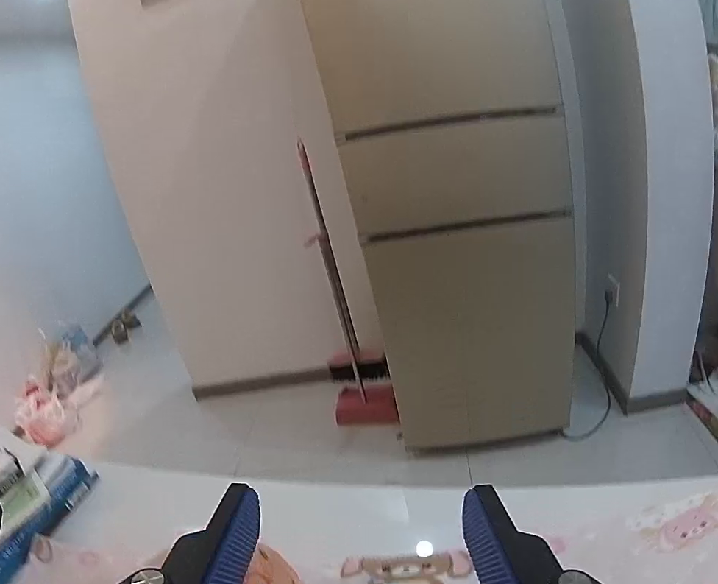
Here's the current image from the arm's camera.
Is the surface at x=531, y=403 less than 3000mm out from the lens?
yep
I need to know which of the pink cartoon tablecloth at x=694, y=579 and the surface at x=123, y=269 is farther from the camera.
surface at x=123, y=269
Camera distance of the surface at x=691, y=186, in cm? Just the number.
96.8
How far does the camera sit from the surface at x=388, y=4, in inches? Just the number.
32.7
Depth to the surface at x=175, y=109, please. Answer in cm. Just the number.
142.0
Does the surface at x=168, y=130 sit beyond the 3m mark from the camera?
nope
